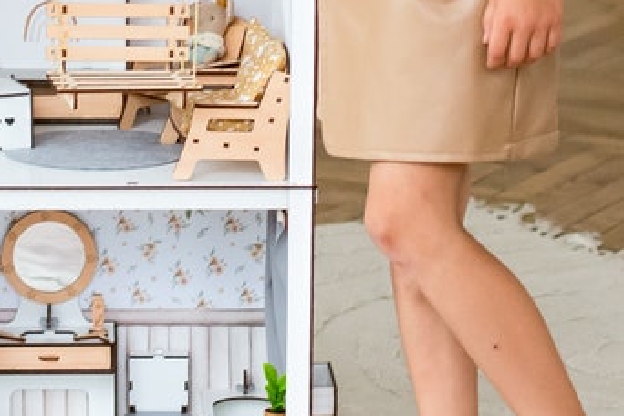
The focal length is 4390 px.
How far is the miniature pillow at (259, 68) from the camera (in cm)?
404.6
